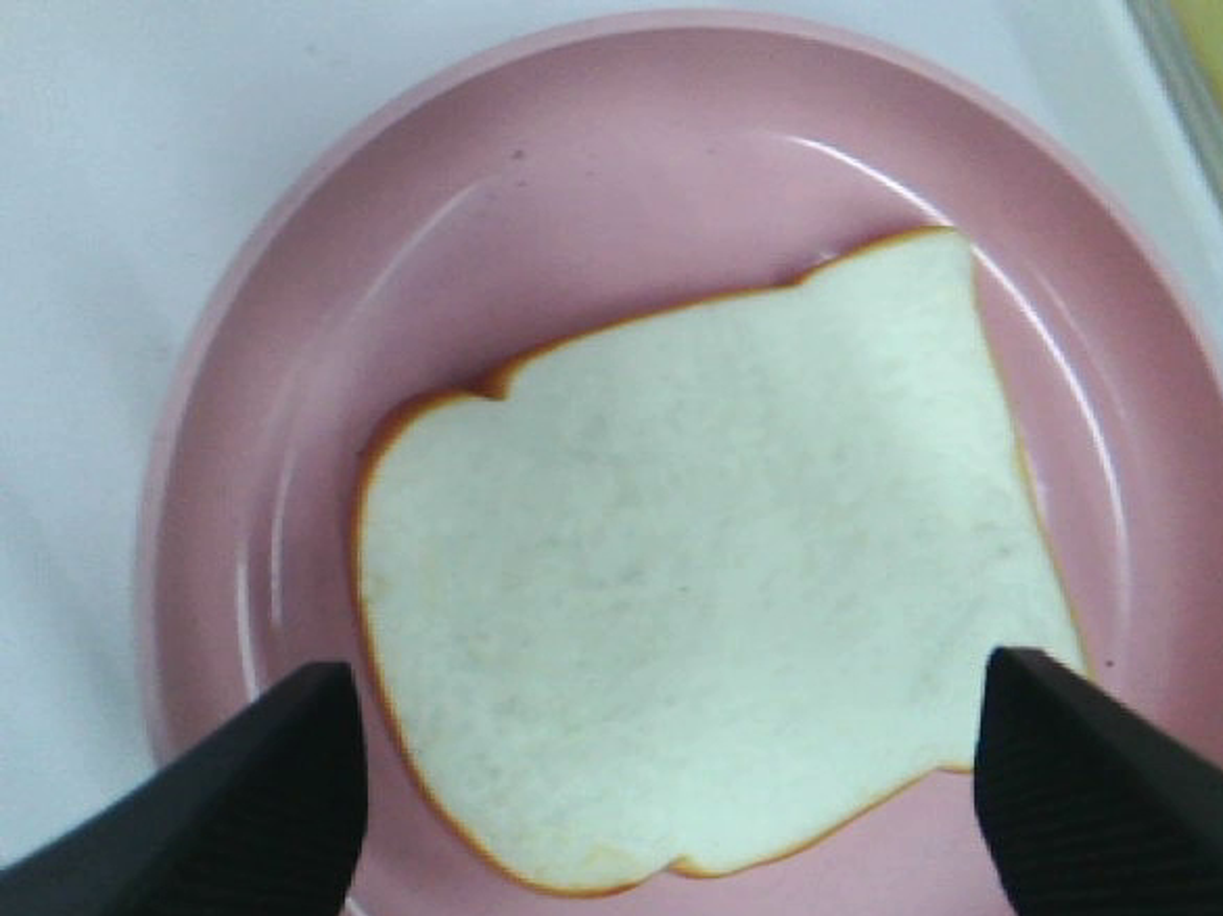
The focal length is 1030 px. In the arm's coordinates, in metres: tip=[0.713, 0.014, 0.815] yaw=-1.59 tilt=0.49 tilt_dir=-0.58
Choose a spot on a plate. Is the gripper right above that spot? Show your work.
Plate: pixel (601, 172)
Going straight down, the gripper lands at: (561, 653)
Offset right in the image ≈ 0.009 m
Offset up in the image ≈ 0.091 m
Image right, in the arm's axes = (cos(yaw), sin(yaw)) = (cos(-1.59), sin(-1.59)) = (-0.019, -1.000)
Image up, in the arm's axes = (-sin(yaw), cos(yaw)) = (1.000, -0.019)
Move = offset right × image right + offset up × image up = 0.009 × (-0.019, -1.000) + 0.091 × (1.000, -0.019) = (0.091, -0.011) m
New position = tip + move = (0.713, 0.014) + (0.091, -0.011) = (0.804, 0.003) m
Length of the move = √(0.091² + (-0.011)²) = 0.092 m
Lined up (within 0.02 m)? 0.092 ≥ 0.02, so no
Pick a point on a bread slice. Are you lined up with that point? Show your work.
Bread slice: pixel (690, 586)
Going straight down, the gripper lands at: (561, 653)
Offset right in the image ≈ 0.023 m
Offset up in the image ≈ 0.011 m
Image right, in the arm's axes = (cos(yaw), sin(yaw)) = (cos(-1.59), sin(-1.59)) = (-0.019, -1.000)
Image up, in the arm's axes = (-sin(yaw), cos(yaw)) = (1.000, -0.019)
Move = offset right × image right + offset up × image up = 0.023 × (-0.019, -1.000) + 0.011 × (1.000, -0.019) = (0.011, -0.023) m
New position = tip + move = (0.713, 0.014) + (0.011, -0.023) = (0.724, -0.009) m
Length of the move = √(0.011² + (-0.023)²) = 0.025 m
Lined up (within 0.02 m)? 0.025 ≥ 0.02, so no
